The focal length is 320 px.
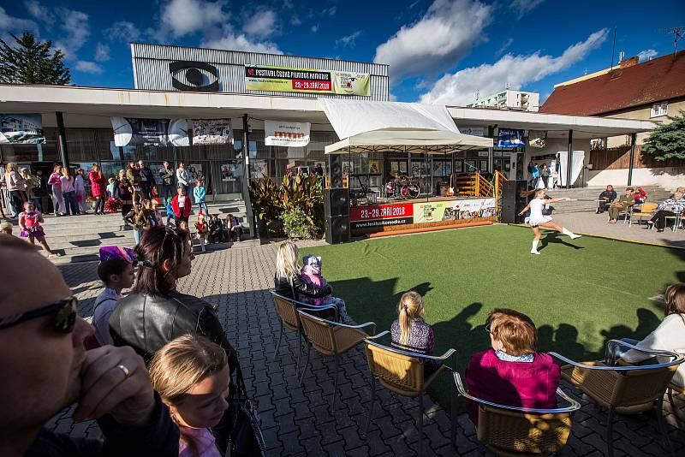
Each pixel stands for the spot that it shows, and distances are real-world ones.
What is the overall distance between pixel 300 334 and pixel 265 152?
14.4 metres

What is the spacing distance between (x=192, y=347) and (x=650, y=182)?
32.3m

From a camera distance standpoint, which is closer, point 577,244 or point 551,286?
point 551,286

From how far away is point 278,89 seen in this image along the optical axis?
19859 mm

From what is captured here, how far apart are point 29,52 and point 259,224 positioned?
112 ft

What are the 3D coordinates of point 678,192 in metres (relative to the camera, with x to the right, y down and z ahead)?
(12.34, -1.34, 11.70)

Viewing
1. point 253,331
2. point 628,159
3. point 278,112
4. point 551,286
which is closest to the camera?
point 253,331

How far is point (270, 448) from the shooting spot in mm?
2770

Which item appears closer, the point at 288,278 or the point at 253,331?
the point at 288,278

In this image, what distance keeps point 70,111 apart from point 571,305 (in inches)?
646

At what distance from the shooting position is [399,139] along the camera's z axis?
1204 cm

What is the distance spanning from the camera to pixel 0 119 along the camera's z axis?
11.2 meters

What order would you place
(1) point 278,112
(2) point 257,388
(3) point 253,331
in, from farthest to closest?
(1) point 278,112, (3) point 253,331, (2) point 257,388

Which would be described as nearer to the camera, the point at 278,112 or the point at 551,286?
the point at 551,286

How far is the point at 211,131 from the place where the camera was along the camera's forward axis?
1352 centimetres

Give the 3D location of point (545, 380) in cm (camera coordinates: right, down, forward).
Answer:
(142, 107, 223)

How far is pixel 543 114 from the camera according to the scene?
693 inches

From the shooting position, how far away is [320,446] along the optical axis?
276 centimetres

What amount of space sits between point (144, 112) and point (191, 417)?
562 inches

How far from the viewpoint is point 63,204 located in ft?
38.8

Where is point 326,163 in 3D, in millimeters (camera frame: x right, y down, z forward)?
(-883, -3650, 17766)

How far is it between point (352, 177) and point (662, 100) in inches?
1027

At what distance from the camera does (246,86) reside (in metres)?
20.0
